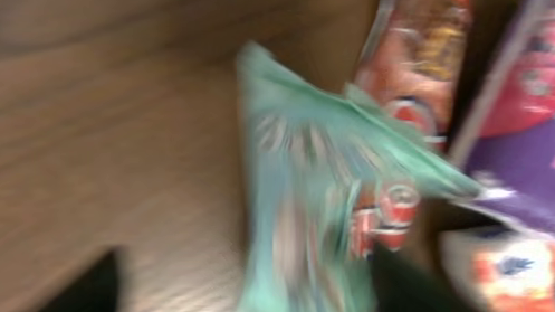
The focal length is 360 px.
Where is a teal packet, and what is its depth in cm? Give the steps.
Position in the image: (302, 117)
Endpoints: (248, 192), (476, 193)
Size in pixels = √((476 - 248)² + (193 - 192)²) = 228 px
Actual size ≈ 11.1 cm
Distance = focal length × actual size / size in pixels = 360 × 11.1 / 228 = 17.5 cm
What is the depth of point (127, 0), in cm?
19.9
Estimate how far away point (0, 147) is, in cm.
19.9
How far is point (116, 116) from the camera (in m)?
0.20
